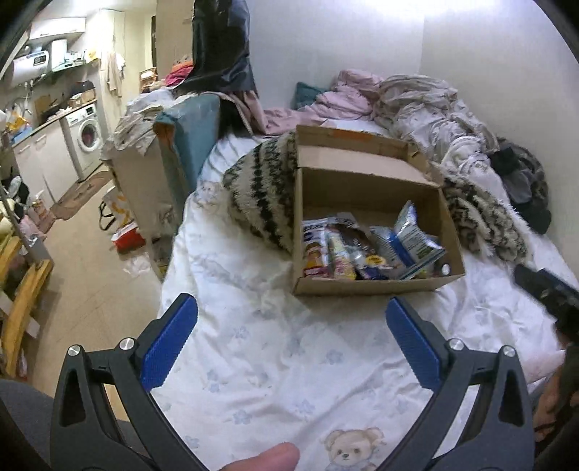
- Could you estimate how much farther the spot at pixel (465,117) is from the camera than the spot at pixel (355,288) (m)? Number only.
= 0.399
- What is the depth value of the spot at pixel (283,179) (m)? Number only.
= 0.414
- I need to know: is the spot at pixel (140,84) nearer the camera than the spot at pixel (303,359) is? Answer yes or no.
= no
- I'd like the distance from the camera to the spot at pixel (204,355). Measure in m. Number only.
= 0.252
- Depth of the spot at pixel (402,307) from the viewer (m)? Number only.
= 0.094
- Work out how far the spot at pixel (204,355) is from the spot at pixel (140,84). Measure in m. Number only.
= 3.877
